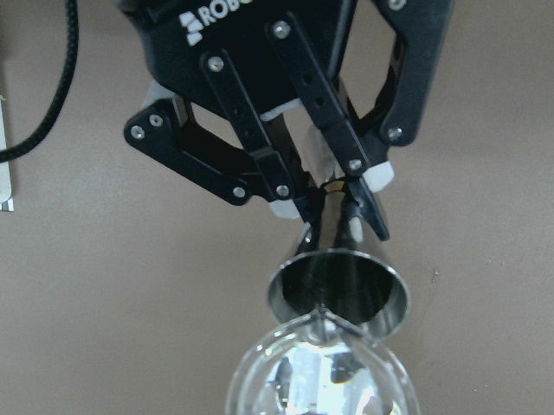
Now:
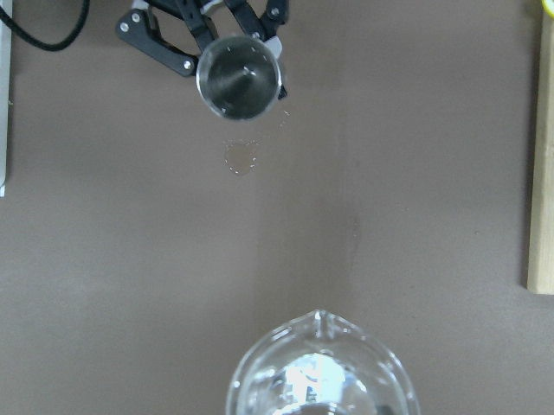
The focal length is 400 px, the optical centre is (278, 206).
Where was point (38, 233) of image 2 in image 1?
[57, 259]
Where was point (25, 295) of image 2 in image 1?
[51, 320]
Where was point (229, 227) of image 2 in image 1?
hidden
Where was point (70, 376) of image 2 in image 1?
[106, 396]
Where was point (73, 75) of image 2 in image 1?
[78, 71]
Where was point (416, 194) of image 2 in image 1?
[516, 252]
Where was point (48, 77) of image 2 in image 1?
[47, 71]
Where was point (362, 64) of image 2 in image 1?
[477, 80]
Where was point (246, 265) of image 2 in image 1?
hidden
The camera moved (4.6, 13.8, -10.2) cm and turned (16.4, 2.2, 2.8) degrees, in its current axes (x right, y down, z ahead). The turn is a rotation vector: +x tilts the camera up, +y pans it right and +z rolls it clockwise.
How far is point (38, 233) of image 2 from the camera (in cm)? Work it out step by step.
Match in image 1: (57, 259)
Lens distortion: small
With the camera's turn undone = (57, 259) rotated by (-16.4, -2.2, -2.8) degrees = (21, 399)
Parallax in y = 399 - 233 = 166 px
Pixels from centre = 399 - 206 = 193 px
Depth = (focal length * move down - pixels from centre * move ahead) / parallax = (400 * 13.8 - 193 * (-10.2)) / 166 = (5520 - (-1968.6)) / 166 = 7488.6 / 166 = 45.1 cm
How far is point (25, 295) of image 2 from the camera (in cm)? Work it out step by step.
Match in image 1: (51, 320)
Lens distortion: small
With the camera's turn undone = (51, 320) rotated by (-16.4, -2.2, -2.8) degrees = (5, 478)
Parallax in y = 478 - 295 = 183 px
Pixels from centre = 478 - 206 = 272 px
Depth = (focal length * move down - pixels from centre * move ahead) / parallax = (400 * 13.8 - 272 * (-10.2)) / 183 = (5520 - (-2774.4)) / 183 = 8294.4 / 183 = 45.3 cm
